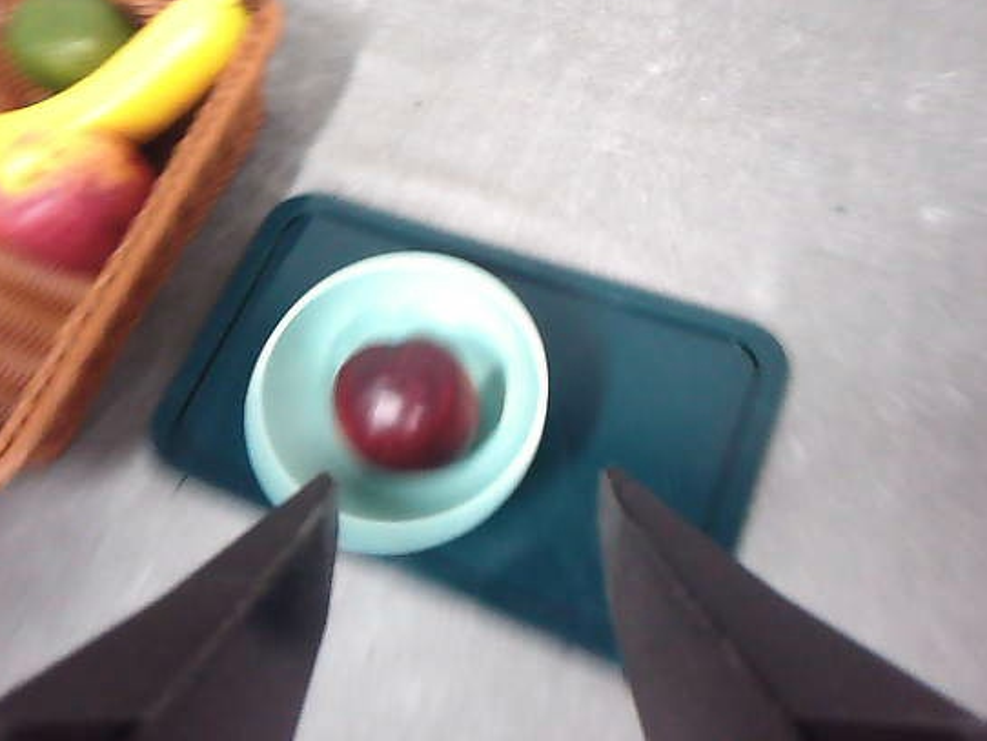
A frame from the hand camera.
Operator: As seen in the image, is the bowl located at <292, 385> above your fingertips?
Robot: yes
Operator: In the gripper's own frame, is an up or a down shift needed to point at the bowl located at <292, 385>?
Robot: down
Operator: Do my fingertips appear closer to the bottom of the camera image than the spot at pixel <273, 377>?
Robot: yes
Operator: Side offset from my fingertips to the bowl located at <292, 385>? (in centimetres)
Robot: 7.4 cm to the left
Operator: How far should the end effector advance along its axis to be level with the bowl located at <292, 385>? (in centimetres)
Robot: 20.9 cm
